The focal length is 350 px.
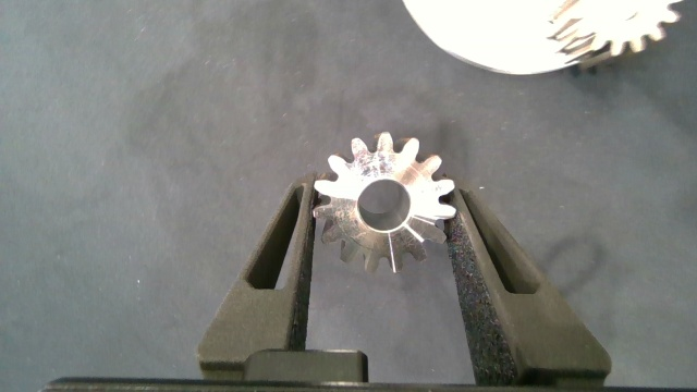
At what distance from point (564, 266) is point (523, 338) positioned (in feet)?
0.502

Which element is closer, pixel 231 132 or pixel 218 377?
pixel 218 377

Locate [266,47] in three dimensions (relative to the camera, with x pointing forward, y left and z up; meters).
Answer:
(0.193, 0.045, 0.081)

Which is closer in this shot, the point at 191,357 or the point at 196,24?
the point at 196,24

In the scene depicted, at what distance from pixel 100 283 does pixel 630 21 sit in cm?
31.2

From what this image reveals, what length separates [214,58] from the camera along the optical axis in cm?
19.6

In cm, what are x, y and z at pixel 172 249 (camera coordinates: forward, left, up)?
(21.4, 10.7, -3.3)

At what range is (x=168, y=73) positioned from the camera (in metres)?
0.199

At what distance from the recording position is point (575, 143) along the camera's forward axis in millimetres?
184

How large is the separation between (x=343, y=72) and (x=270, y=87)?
0.041 meters

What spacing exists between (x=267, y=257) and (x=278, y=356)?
30mm

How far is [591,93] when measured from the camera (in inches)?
7.08

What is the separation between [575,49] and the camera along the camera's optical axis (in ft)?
0.530

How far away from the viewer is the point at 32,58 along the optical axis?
0.674 ft

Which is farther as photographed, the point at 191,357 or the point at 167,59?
the point at 191,357

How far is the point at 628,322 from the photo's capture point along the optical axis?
0.194 m

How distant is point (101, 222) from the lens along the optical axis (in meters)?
0.216
